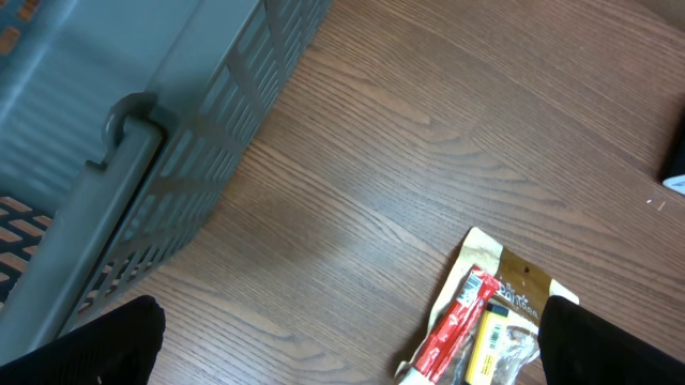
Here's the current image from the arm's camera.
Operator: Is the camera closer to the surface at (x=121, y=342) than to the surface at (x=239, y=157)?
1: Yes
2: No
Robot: 1
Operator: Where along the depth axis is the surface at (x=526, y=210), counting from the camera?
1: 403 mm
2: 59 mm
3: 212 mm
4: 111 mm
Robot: 1
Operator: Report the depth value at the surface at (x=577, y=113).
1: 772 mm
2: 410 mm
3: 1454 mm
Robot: 2
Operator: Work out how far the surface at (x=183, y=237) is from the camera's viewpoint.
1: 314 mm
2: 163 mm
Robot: 1
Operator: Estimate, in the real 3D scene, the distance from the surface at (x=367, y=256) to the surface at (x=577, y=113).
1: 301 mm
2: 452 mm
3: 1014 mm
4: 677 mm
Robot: 1
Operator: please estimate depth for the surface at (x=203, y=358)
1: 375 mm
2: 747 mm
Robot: 1
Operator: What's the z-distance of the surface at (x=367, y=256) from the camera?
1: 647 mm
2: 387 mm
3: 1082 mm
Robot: 2
